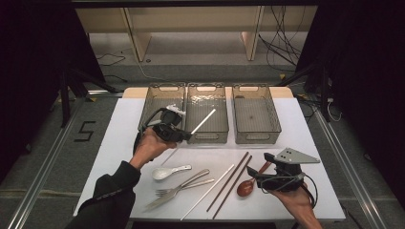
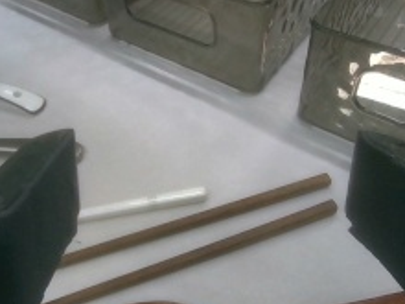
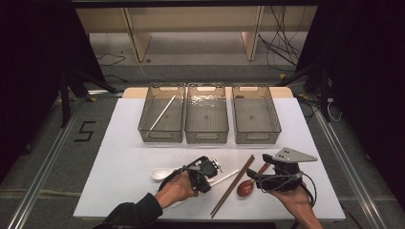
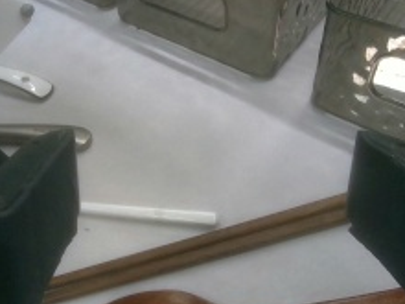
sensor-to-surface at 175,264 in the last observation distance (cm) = 21.2
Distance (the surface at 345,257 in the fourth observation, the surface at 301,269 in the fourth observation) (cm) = 2.4
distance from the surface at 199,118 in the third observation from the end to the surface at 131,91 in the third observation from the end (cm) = 6.1
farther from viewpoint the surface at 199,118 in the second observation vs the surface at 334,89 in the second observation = surface at 199,118 in the second observation
